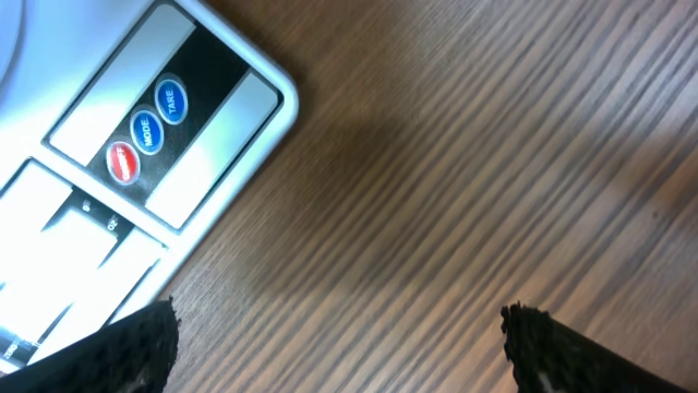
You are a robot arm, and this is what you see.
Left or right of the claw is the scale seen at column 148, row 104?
left

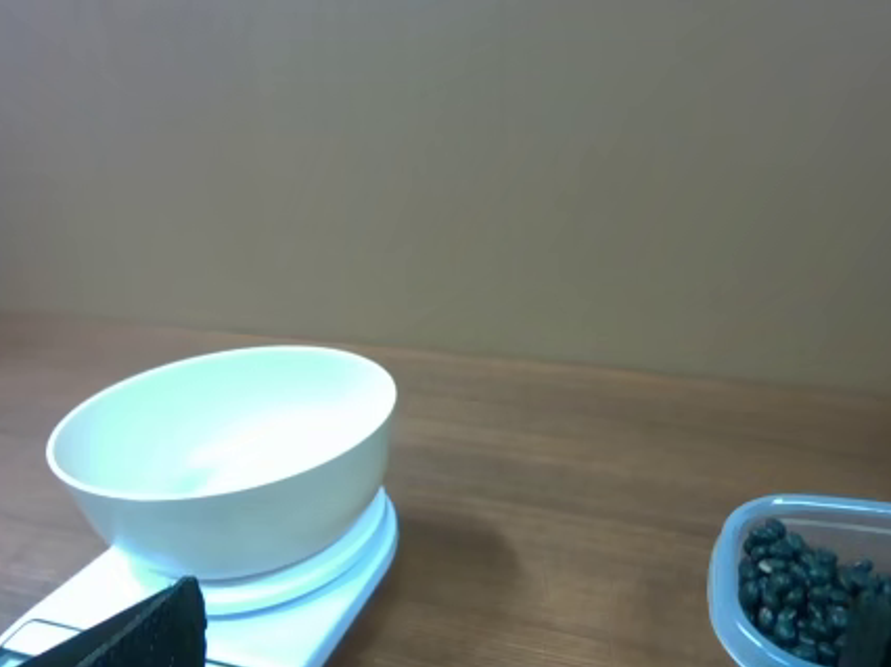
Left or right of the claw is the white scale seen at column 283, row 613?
left

